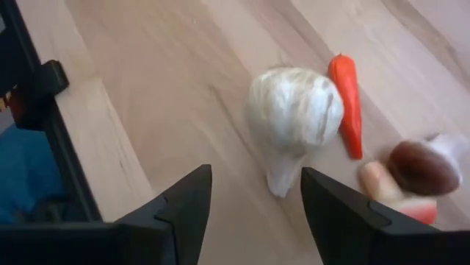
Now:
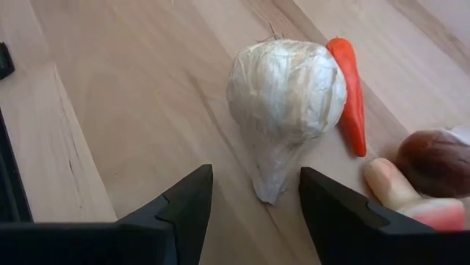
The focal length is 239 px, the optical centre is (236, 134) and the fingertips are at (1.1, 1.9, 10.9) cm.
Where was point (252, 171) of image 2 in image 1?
[266, 169]
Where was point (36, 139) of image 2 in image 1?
[92, 143]
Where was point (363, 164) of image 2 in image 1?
[360, 166]
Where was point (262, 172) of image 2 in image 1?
[273, 174]
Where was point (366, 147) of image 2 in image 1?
[363, 151]
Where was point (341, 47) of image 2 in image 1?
[344, 64]
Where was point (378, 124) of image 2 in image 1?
[375, 130]
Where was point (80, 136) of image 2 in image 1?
[126, 141]
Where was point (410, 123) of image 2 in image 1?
[403, 128]
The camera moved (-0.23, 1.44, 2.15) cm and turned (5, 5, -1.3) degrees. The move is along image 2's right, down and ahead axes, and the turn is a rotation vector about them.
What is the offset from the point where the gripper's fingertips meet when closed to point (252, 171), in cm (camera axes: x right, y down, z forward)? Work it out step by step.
In image 1: (266, 169)
Lens distortion: small
Corrected for the turn = (266, 169) rotated by (-5, -5, 1.3) degrees = (244, 191)
Parallax in y = 191 − 171 = 20 px
Pixels from centre = 191 − 134 = 57 px
Depth = (focal length × move down − pixels from centre × move ahead) ÷ parallax = (239 × 1.44 − 57 × 2.15) ÷ 20 = (344.16 − 122.55) ÷ 20 = 221.61 ÷ 20 = 11.1 cm
Right of the camera = (x − centre x) × depth ÷ focal length = (252 − 236) × 11.1 ÷ 239 = 0.7 cm
Down from the camera = (y − centre y) × depth ÷ focal length = (171 − 134) × 11.1 ÷ 239 = 1.7 cm
From the fingertips = (right, down, depth) − fingertips = (0.7, 1.7, 11.1) − (1.1, 1.9, 10.9) = (-0.4, -0.2, 0.2) cm
Between the fingers? yes
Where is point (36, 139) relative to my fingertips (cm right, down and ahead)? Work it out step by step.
In image 1: (92, 143)
Lens distortion: small
Corrected for the turn = (92, 143) rotated by (-5, -5, 1.3) degrees = (60, 161)
Parallax in x = 60 − 36 = 24 px
Pixels from centre = 60 − 236 = -176 px
Depth = (focal length × move right − pixels from centre × move ahead) ÷ parallax = (239 × (-0.23) − (-176) × 2.15) ÷ 24 = (-54.97 − (-378.4)) ÷ 24 = 323.43 ÷ 24 = 13.5 cm
Right of the camera ≈ -11.5 cm
Down from the camera ≈ 0.3 cm
From the fingertips = (right, down, depth) − fingertips = (-11.5, 0.3, 13.5) − (1.1, 1.9, 10.9) = (-12.6, -1.6, 2.6) cm
Between the fingers? no
